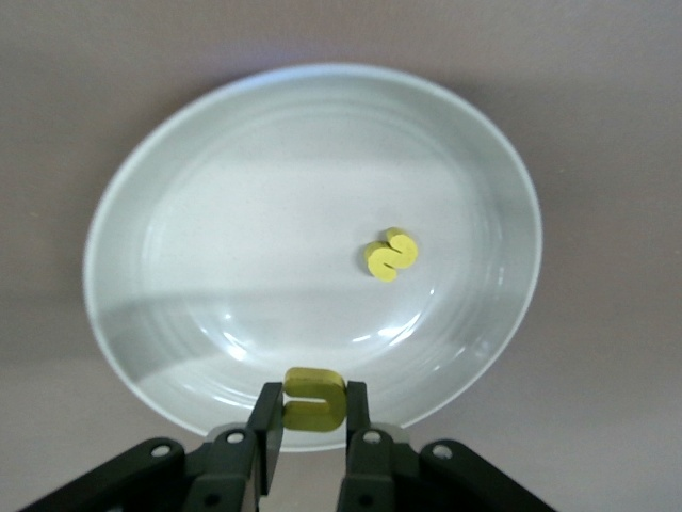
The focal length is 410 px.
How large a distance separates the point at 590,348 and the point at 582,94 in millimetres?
168

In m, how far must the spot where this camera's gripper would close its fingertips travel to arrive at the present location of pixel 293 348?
0.058

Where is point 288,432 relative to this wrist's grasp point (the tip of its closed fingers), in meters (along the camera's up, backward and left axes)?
(-0.038, -0.067, 0.020)

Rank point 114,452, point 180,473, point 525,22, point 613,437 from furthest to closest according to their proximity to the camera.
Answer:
1. point 613,437
2. point 114,452
3. point 525,22
4. point 180,473

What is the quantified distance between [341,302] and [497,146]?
0.336 feet

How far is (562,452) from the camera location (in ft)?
1.072

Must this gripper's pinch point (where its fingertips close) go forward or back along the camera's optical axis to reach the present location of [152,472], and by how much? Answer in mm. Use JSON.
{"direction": "back", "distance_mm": 62}

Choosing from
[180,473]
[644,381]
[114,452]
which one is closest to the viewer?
[180,473]

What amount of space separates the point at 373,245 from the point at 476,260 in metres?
0.054

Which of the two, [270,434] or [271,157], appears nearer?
[270,434]

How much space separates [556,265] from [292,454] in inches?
7.88

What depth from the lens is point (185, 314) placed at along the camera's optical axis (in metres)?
0.193

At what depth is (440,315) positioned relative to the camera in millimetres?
222

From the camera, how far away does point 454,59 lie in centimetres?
16.4

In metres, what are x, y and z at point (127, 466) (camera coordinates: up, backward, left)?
(-0.053, -0.104, 0.055)

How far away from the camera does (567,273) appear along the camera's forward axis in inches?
9.15

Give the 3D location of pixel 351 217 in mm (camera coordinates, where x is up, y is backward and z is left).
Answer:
(18, -187, -3)

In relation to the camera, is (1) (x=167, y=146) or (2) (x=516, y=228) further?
(2) (x=516, y=228)

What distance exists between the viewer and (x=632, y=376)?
0.961 ft

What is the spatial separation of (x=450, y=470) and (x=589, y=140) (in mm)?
168

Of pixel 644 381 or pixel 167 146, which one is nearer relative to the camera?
pixel 167 146

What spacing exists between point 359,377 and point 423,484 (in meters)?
0.132

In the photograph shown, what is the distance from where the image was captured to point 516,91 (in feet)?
0.575

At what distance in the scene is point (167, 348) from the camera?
0.196m

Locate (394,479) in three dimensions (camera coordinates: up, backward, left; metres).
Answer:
(-0.055, -0.101, -0.013)

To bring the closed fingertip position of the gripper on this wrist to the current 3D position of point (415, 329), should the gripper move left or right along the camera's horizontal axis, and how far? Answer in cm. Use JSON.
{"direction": "right", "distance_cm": 5.0}

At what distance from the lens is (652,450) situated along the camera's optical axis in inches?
13.85
